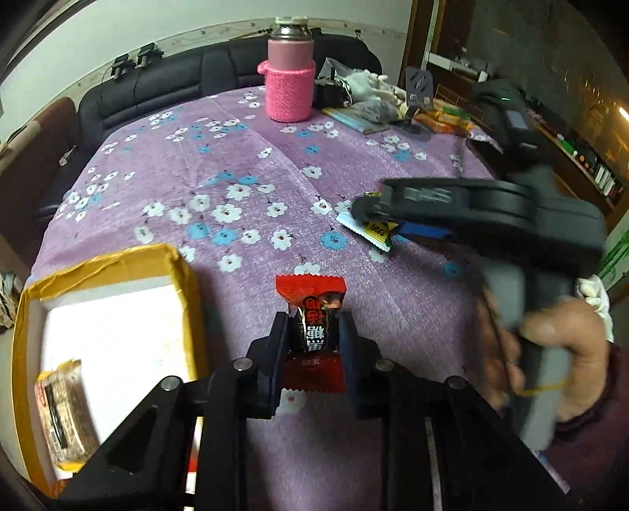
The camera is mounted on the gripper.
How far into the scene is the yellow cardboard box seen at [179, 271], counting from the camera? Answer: 14.3 centimeters
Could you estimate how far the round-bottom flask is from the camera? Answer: Round-bottom flask not visible
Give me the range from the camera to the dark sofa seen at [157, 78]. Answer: 76.5 centimeters
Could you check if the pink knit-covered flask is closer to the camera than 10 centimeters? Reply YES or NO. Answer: NO
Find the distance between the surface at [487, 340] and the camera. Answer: 16.2 centimeters
